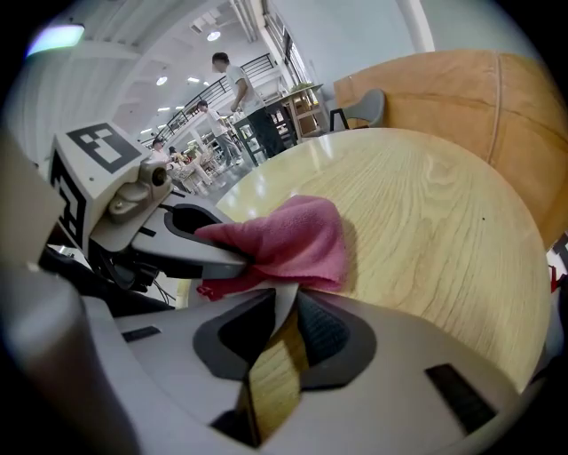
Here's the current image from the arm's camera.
Distance of the spot at [270, 153] from the lens? Round it. 177 centimeters
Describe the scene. A pinkish-red cloth is held by a gripper at a round, light wooden table, with another gripper in the foreground. Behind the table are a grey chair and a tan padded surface. People are standing and sitting further back in a large, bright room with ceiling lights.
Need depth of the spot at [303, 273] from the camera. Round it. 11 centimeters
What distance is the cloth at [296, 238] from the camera at? Round it. 11 centimeters
Please determine how far apart the spot at [270, 153] and the cloth at [296, 238] are. Round it. 195 centimeters
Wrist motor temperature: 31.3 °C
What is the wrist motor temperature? 31.3 °C
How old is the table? Can't tell from the photo.
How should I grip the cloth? Pinch a fold gently and lift.
